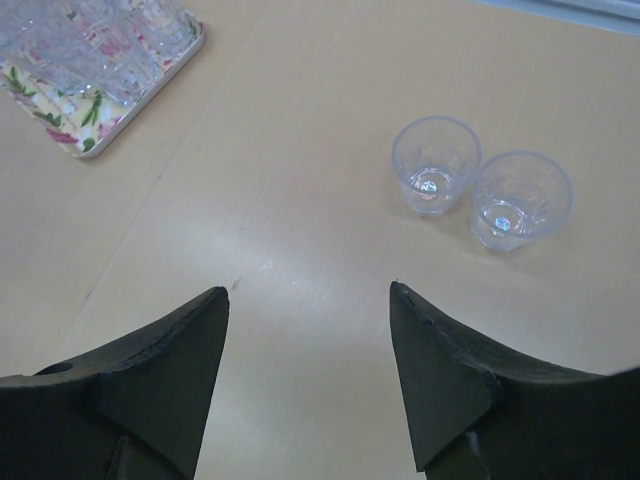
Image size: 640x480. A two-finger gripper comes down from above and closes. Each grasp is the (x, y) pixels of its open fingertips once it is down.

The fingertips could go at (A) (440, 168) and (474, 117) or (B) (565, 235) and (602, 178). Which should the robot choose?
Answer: A

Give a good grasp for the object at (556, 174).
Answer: [[451, 222], [503, 135]]

